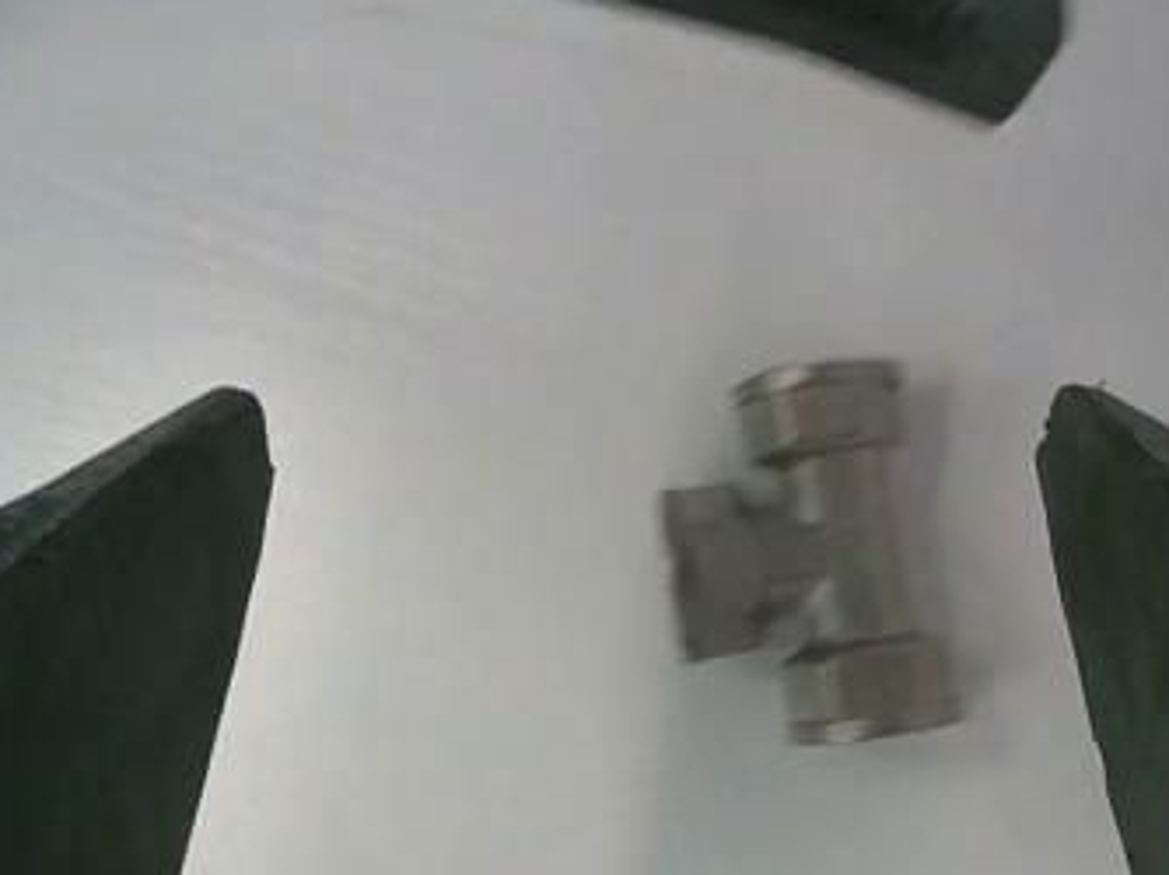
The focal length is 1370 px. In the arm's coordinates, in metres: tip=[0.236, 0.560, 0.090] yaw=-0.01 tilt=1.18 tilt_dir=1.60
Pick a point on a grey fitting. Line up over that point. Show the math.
Grey fitting: pixel (810, 544)
Where the gripper would land: (685, 483)
Error right in the image ≈ 0.017 m
Error up in the image ≈ -0.009 m
Image right, in the arm's axes = (cos(yaw), sin(yaw)) = (cos(-0.01), sin(-0.01)) = (1.000, -0.010)
Image up, in the arm's axes = (-sin(yaw), cos(yaw)) = (0.010, 1.000)
Move = error right × image right + error up × image up = 0.017 × (1.000, -0.010) + (-0.009) × (0.010, 1.000) = (0.017, -0.009) m
New position = tip + move = (0.236, 0.560) + (0.017, -0.009) = (0.253, 0.551) m
Length of the move = √(0.017² + (-0.009)²) = 0.019 m
Already lined up (within 0.02 m)? 0.019 < 0.02, so yes
